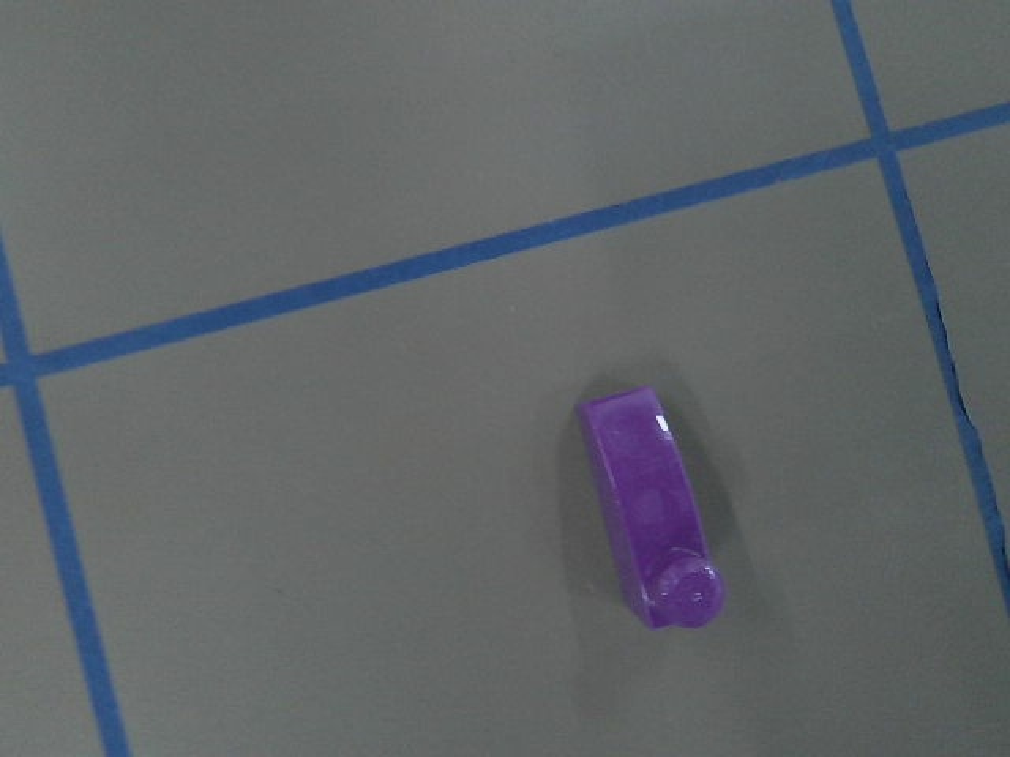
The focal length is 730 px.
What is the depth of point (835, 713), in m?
0.339
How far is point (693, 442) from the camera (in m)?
0.338
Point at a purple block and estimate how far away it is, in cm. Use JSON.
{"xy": [671, 584], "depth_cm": 28.9}
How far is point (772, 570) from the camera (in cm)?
33.9
